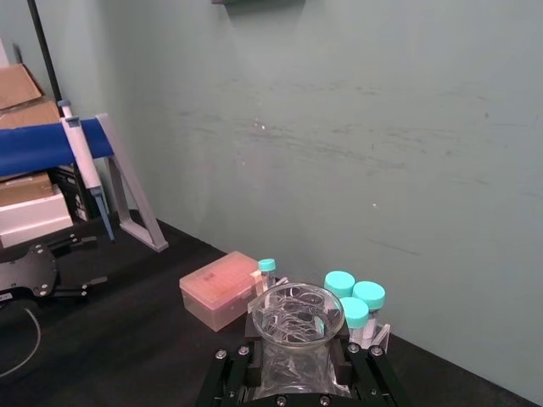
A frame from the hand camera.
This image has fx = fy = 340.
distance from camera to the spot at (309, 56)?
28.2 in
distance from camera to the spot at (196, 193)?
46.6 in
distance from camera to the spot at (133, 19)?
42.8 in
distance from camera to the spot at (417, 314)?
29.3 in
